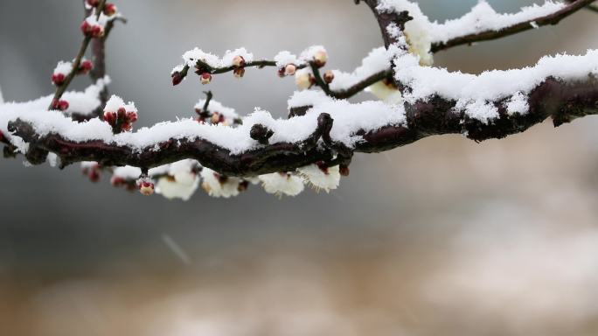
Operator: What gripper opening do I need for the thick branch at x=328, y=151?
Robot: Approximately 20 mm.
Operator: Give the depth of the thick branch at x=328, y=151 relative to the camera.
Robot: I'd say 400 mm.
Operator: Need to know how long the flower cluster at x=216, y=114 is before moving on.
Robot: 28 mm or so.
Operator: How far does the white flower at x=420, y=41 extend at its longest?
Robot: Roughly 26 mm.
